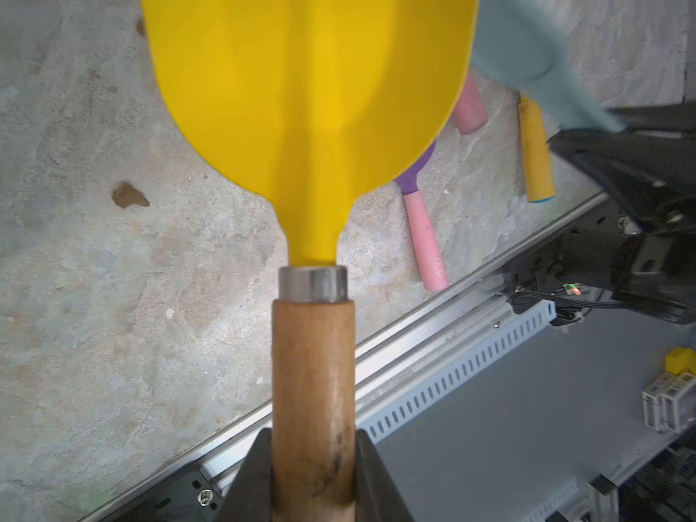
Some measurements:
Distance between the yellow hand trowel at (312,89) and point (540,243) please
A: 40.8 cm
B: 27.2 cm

A

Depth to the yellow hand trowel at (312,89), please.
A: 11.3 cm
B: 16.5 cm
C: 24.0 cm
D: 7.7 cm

D

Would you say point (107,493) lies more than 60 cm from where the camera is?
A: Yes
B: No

B

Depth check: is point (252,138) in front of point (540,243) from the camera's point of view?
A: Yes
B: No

A

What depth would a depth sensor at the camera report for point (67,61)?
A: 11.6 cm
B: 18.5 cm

B

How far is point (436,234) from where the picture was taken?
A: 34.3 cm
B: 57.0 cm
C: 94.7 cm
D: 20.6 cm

A

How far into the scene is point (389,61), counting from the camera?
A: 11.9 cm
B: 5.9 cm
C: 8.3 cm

C

